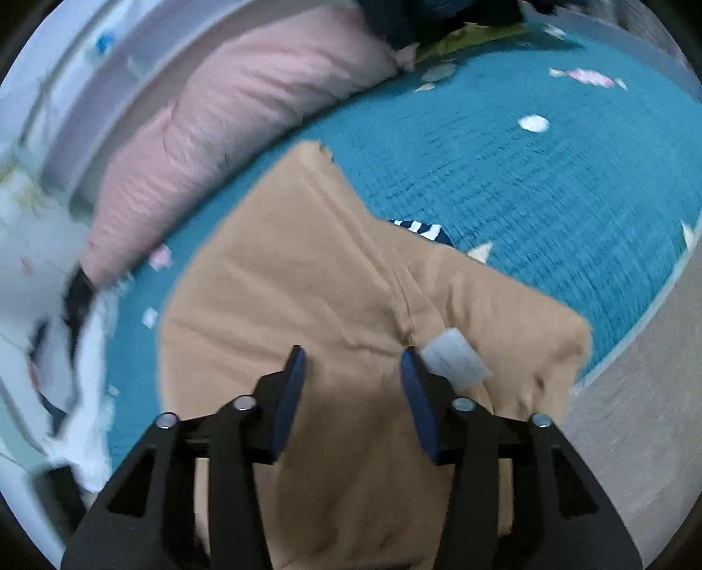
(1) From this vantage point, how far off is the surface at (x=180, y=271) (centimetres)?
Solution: The depth is 43.7 centimetres.
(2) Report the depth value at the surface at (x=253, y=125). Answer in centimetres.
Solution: That's 42.3 centimetres.
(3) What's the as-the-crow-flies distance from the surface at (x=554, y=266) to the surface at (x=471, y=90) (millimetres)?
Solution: Looks like 327 millimetres.
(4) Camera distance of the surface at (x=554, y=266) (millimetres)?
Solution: I'd estimate 168 millimetres.
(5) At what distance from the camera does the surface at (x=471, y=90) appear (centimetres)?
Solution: Its depth is about 31.1 centimetres.
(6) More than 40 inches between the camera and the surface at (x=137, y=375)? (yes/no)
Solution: no
